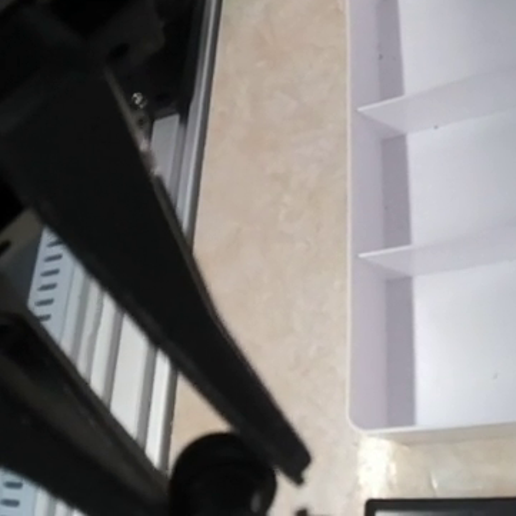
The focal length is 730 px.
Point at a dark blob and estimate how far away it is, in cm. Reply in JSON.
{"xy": [217, 476], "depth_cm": 11.6}
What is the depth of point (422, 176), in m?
0.361
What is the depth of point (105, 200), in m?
0.107
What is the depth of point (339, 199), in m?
0.387
